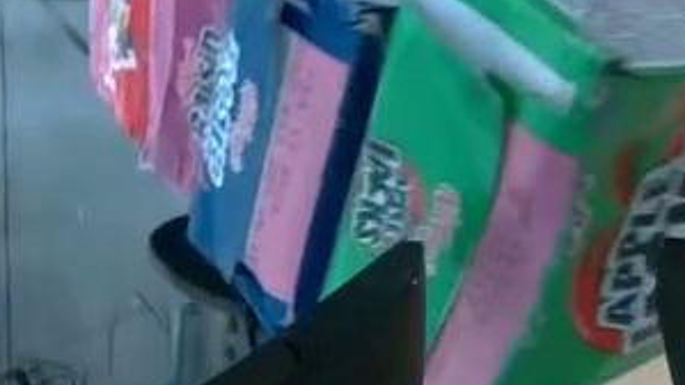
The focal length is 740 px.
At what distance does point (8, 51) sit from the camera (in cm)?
446.2

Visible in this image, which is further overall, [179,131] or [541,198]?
[179,131]

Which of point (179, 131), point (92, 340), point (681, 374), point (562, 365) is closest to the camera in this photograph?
point (681, 374)

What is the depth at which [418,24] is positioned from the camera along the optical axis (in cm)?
10.5

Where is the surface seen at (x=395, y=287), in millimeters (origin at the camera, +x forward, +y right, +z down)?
(90, 7, 11)

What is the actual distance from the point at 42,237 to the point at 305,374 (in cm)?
473.0

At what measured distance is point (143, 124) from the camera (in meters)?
0.205

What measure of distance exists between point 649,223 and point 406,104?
43mm

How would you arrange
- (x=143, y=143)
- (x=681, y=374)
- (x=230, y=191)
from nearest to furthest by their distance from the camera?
(x=681, y=374)
(x=230, y=191)
(x=143, y=143)

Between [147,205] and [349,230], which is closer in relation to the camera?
[349,230]

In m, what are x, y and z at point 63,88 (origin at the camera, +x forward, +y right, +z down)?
(3.800, -1.320, -0.511)

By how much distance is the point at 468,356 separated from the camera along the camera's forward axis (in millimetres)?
113

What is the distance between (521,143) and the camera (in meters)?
0.096

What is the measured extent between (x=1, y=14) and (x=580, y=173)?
4.879 metres

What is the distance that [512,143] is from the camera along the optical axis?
0.317 ft

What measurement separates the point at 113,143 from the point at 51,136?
0.881 metres

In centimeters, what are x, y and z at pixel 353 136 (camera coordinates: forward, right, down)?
(13.0, 0.2, -1.0)

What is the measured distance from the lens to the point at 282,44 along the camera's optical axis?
0.133 m

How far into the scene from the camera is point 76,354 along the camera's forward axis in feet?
14.158

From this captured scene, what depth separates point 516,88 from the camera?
0.308 ft

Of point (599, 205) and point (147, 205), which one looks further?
point (147, 205)

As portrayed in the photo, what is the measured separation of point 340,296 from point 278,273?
6.3 cm

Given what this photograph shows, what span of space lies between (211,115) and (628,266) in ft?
0.283
